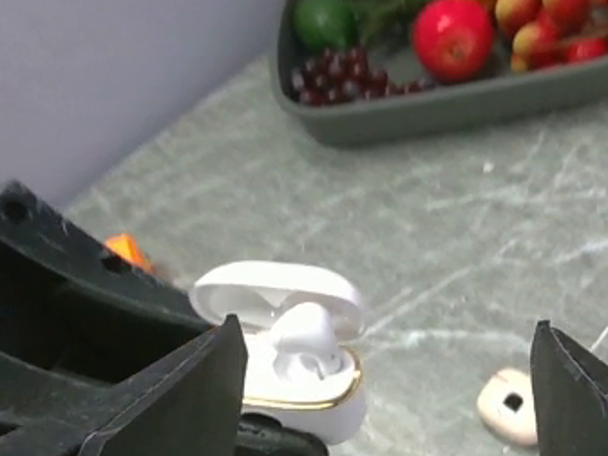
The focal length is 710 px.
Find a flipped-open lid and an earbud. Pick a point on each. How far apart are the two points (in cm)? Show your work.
Flipped-open lid: at (254, 290), depth ≈ 20.3 cm
Earbud: at (301, 335), depth ≈ 19.3 cm
Difference across the image ≈ 1.9 cm
Depth difference = 20.3 - 19.3 = 1.0 cm
Straight-line distance = √(difference across the image² + depth difference²) = √(1.9² + 1.0²) = 2.1 cm
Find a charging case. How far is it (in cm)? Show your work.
Position in the image: (326, 408)
Edge pixels: (277, 263), (277, 420)
Size in the image = 420 - 263 = 157 px
Actual size ≈ 4.4 cm
Distance = focal length × actual size / size in the image = 710 × 4.4 / 157 = 19.9 cm
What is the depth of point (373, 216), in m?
0.639
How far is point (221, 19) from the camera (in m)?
0.795
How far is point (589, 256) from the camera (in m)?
0.573
